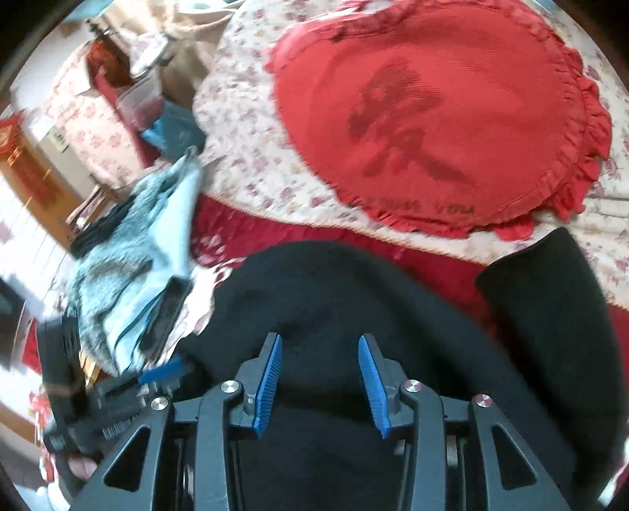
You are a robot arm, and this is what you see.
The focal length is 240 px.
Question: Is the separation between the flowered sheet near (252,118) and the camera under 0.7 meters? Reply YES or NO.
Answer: YES

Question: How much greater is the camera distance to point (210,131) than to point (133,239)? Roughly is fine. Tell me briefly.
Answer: I'd say 0.26 meters.

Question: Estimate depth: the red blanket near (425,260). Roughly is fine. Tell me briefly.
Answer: Close to 0.21 meters.

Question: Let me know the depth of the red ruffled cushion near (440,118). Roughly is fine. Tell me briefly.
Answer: I'd say 0.16 meters.

